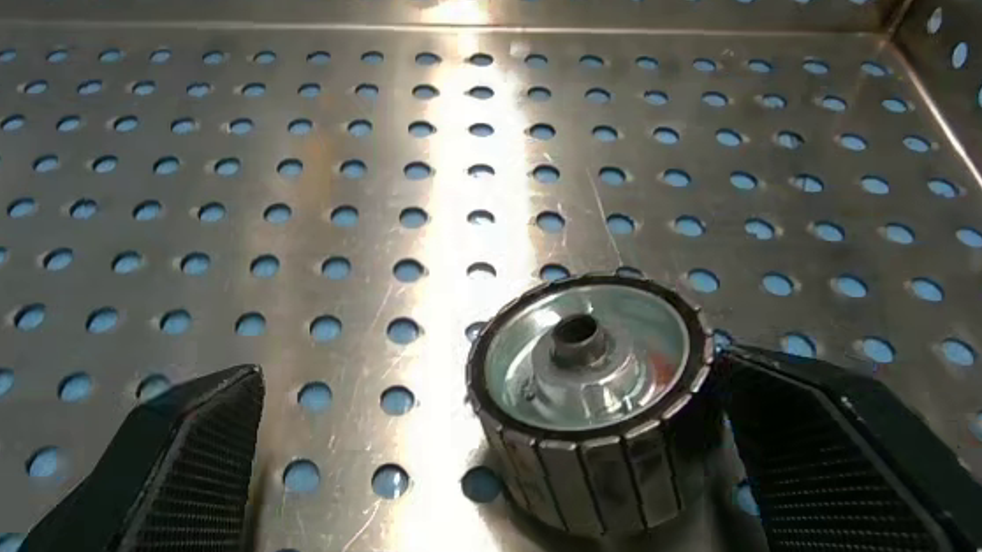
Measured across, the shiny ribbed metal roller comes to 2.9 cm.
